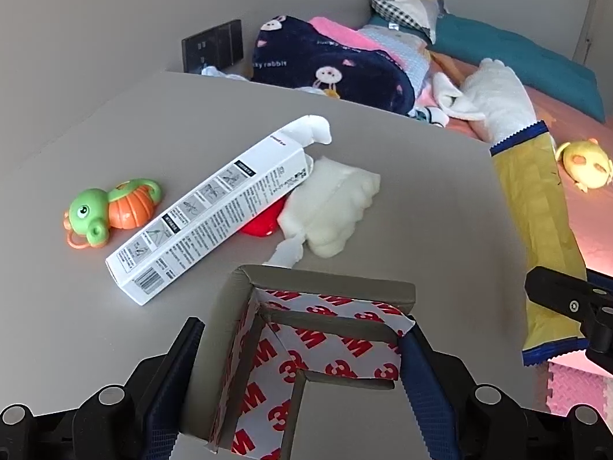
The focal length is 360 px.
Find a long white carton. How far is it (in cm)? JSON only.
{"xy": [189, 229], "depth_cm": 19.4}
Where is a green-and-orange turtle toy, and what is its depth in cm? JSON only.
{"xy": [128, 205], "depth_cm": 22.8}
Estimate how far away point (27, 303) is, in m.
0.19
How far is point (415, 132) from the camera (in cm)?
36.3
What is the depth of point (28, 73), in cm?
25.5
